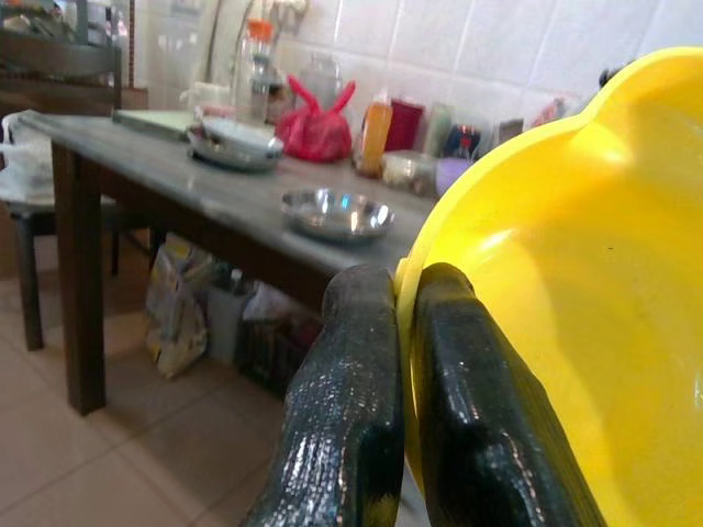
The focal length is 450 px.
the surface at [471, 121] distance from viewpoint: 41.3 inches
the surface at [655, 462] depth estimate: 4.9 inches
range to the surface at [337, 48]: 48.3 inches
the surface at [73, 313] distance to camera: 38.4 inches
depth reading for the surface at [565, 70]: 37.4 inches
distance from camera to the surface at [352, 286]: 3.2 inches
